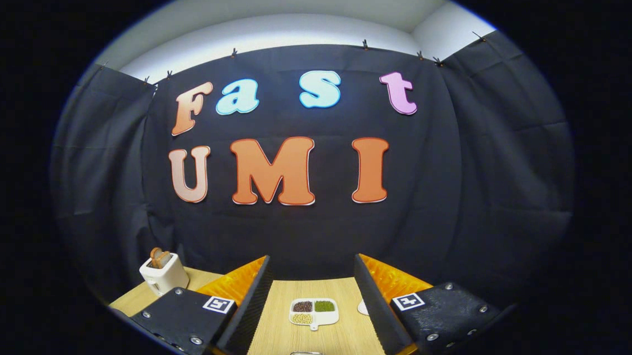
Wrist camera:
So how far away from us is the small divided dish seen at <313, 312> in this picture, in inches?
16.3 in.
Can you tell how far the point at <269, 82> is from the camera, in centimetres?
69.9 cm.
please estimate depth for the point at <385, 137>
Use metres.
0.708 m.
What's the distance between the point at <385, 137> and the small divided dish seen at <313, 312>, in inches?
31.2 in.
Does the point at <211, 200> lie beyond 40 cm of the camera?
Yep.
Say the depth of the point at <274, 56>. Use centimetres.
69.2 cm.
